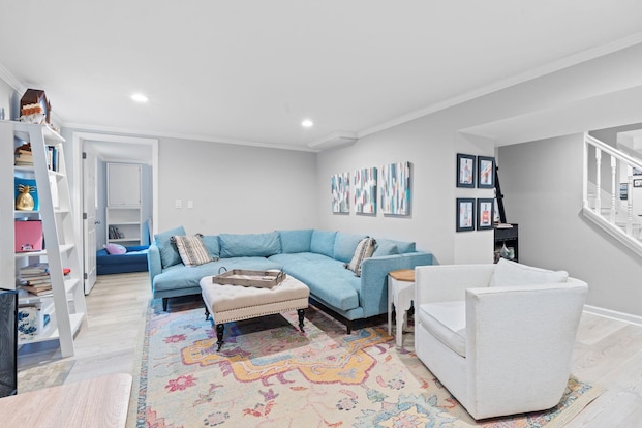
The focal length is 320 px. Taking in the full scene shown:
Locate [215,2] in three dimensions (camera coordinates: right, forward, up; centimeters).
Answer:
(-54, 163, 109)

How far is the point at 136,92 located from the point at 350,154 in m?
2.86

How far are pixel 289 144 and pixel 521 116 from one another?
11.4 ft

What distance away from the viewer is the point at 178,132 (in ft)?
14.8

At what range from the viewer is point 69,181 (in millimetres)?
3976

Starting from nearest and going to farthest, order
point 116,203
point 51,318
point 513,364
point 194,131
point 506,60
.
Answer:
point 513,364
point 506,60
point 51,318
point 194,131
point 116,203

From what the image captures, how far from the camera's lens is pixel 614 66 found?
6.83ft

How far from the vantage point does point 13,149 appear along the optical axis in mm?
2424

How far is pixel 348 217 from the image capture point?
4.87 meters

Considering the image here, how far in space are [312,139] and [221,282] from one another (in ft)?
9.05

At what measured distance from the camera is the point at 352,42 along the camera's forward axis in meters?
2.05

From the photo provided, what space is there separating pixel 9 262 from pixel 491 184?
4295mm

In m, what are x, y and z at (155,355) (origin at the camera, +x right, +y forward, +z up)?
(-1.32, 2.56, -1.13)

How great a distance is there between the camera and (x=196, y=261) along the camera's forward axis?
13.0 ft

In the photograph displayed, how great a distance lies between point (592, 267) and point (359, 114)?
125 inches

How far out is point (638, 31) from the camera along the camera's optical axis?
1.93 metres

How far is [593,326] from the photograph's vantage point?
3180 mm

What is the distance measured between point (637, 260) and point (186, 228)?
17.8ft

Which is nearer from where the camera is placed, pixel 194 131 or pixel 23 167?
pixel 23 167

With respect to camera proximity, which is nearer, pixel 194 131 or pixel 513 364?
pixel 513 364

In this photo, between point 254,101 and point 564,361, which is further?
point 254,101

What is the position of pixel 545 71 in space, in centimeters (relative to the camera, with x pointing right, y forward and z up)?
(166, 239, 106)

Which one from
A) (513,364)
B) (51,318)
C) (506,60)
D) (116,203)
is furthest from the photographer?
(116,203)
